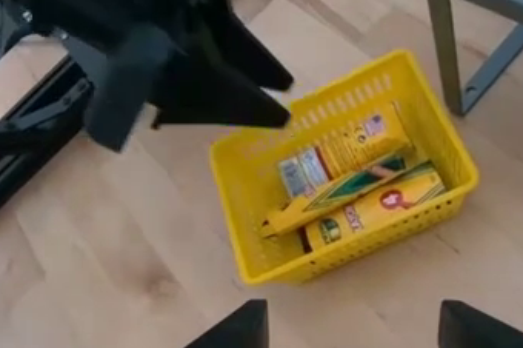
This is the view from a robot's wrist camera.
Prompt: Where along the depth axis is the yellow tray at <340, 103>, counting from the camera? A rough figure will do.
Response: Maybe 35cm.

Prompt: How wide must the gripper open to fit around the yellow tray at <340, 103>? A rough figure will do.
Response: Roughly 15cm.

